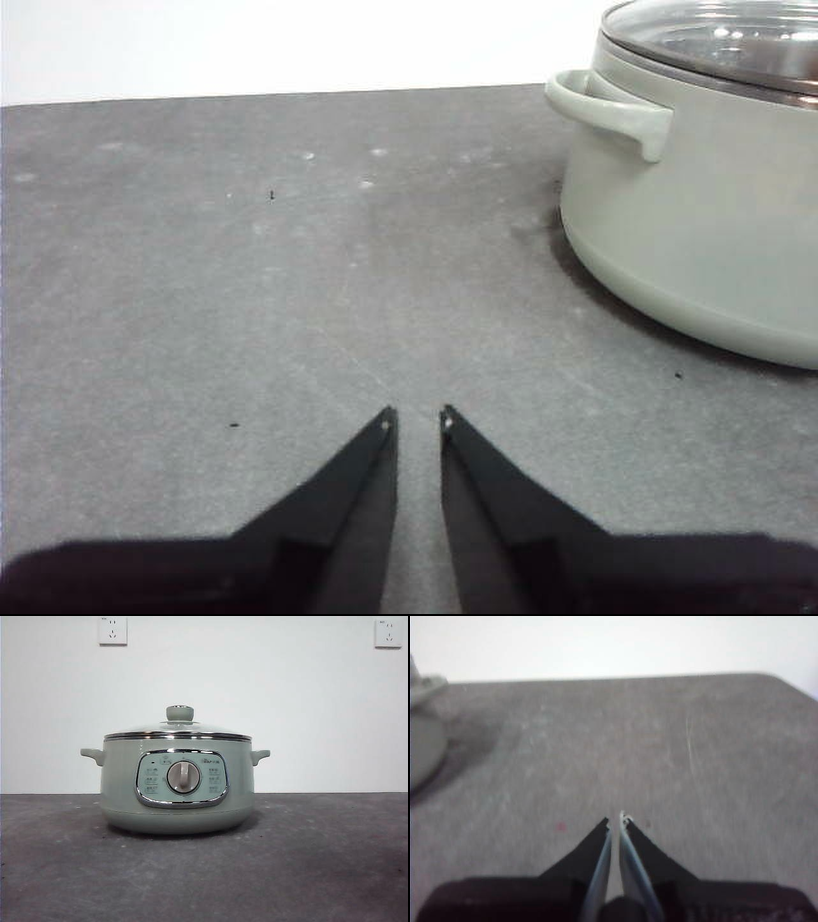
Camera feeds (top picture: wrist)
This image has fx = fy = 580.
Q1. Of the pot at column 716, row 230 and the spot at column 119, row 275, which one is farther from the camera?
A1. the spot at column 119, row 275

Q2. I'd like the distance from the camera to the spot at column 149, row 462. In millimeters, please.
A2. 247 mm

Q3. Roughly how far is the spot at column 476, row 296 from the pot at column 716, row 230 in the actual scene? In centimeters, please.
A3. 13.6 cm

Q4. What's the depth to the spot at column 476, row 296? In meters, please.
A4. 0.349 m

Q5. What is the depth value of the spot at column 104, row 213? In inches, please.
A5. 17.1 in

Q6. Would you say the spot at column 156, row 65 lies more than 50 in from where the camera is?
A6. no

